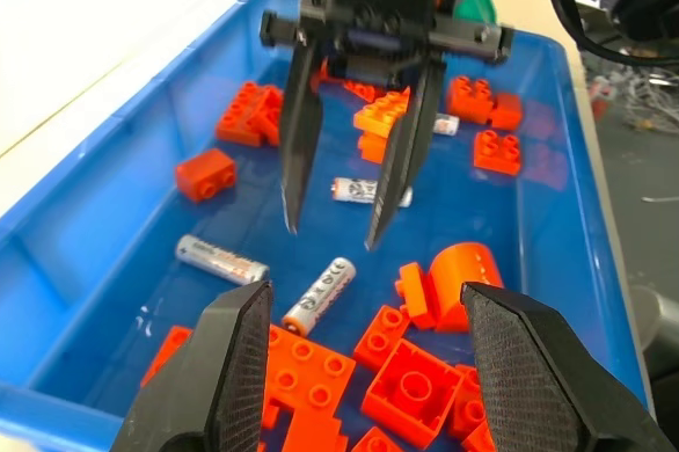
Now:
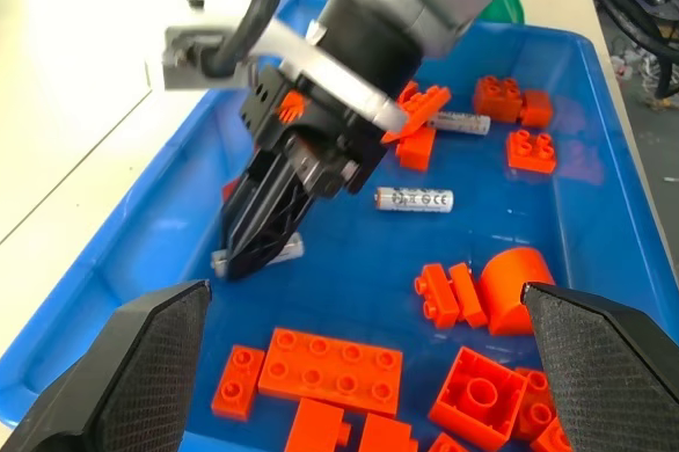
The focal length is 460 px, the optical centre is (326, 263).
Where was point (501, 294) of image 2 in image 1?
[445, 290]
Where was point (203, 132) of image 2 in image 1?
[154, 107]
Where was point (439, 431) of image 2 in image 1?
[371, 425]
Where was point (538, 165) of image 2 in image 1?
[502, 165]
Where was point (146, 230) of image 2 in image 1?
[80, 200]
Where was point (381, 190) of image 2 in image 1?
[339, 181]
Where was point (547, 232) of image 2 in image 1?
[505, 232]
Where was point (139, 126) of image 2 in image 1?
[99, 102]
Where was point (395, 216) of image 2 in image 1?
[351, 207]
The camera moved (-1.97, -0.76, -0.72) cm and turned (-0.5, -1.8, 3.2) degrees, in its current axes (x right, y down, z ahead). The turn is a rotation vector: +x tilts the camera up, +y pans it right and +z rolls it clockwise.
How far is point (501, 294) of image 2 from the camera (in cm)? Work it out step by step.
In image 1: (445, 290)
Lens distortion: small
Without the rotation = (445, 290) rotated by (0.5, 1.8, -3.2) degrees = (462, 279)
Parallax in x = 462 - 501 = -39 px
Pixels from centre = 462 - 326 = 136 px
Depth = (focal length * move right - pixels from centre * move ahead) / parallax = (460 * (-1.97) - 136 * (-0.72)) / (-39) = (-906.2 - (-97.92)) / (-39) = -808.28 / (-39) = 20.7 cm
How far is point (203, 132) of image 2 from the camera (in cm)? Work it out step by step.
In image 1: (154, 107)
Lens distortion: small
Without the rotation = (154, 107) rotated by (0.5, 1.8, -3.2) degrees = (161, 114)
Parallax in x = 161 - 203 = -42 px
Pixels from centre = 161 - 326 = -165 px
Depth = (focal length * move right - pixels from centre * move ahead) / parallax = (460 * (-1.97) - (-165) * (-0.72)) / (-42) = (-906.2 - 118.8) / (-42) = -1025 / (-42) = 24.4 cm
